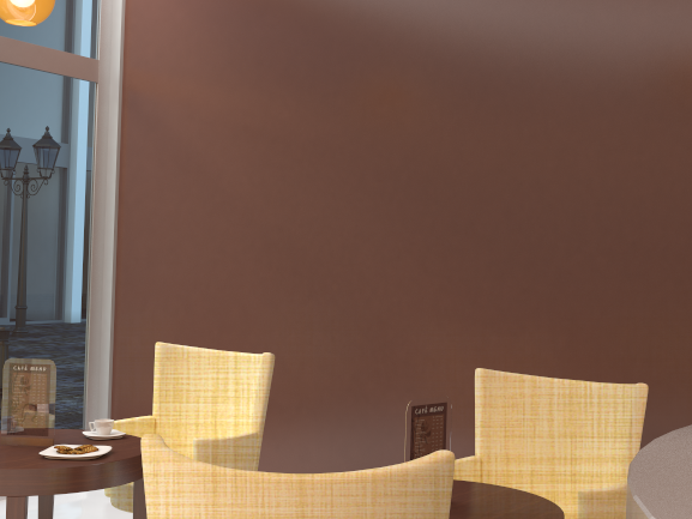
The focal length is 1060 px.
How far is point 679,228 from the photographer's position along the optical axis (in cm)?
464

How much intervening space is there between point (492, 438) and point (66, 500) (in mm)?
3101

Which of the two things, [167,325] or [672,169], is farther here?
[167,325]

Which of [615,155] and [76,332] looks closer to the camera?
[615,155]

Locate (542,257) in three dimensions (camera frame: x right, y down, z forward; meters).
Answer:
(0.96, -0.01, 5.14)

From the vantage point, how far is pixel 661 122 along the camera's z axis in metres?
4.72

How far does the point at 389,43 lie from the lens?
575cm

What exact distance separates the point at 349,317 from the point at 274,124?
48.4 inches

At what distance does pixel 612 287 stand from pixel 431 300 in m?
1.05

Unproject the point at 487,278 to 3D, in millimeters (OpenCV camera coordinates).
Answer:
(716, 97, 5346)

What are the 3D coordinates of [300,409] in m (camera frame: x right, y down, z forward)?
(-0.25, 0.85, 6.05)

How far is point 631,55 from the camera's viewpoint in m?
4.83

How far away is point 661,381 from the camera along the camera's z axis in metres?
4.69

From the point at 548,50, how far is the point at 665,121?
29.3 inches

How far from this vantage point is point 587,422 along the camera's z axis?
4100 mm

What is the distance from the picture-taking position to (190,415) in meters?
5.09

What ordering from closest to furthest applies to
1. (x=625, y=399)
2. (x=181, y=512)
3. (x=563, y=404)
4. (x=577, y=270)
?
(x=181, y=512) < (x=625, y=399) < (x=563, y=404) < (x=577, y=270)

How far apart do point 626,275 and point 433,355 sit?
118 centimetres

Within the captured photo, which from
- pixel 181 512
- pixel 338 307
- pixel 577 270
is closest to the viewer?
pixel 181 512

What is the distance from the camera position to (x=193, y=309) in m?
6.50

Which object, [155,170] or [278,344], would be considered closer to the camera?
[278,344]

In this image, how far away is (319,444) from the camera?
5.97m

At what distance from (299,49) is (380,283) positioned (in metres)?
1.45
